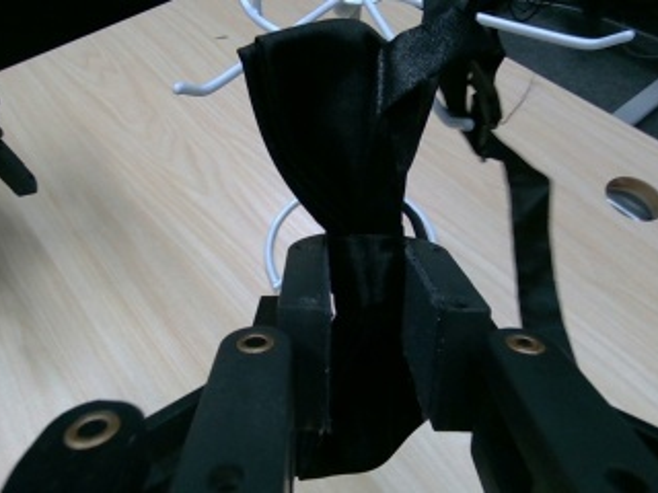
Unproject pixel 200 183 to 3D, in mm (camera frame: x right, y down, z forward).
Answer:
(-113, -55, 394)

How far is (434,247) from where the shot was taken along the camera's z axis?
0.103 meters

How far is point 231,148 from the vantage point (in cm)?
41.7

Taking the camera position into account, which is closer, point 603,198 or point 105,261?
point 105,261

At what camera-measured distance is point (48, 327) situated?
321 millimetres

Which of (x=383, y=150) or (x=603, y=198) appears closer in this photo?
(x=383, y=150)

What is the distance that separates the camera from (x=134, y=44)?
1.655 ft

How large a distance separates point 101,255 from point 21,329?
76 millimetres

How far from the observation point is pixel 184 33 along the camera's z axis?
516 millimetres

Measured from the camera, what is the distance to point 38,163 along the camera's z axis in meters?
0.408

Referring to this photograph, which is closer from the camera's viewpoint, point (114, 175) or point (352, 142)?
point (352, 142)

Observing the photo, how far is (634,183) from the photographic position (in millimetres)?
401

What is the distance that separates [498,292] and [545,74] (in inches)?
57.23

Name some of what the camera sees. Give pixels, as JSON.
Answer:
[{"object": "black satin bow tie", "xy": [342, 134]}]

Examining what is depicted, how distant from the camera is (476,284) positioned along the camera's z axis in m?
0.340

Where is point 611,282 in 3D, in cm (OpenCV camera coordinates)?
(21.6, 2.8, 34.2)

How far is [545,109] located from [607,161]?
79 millimetres

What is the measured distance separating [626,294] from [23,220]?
1.596 feet
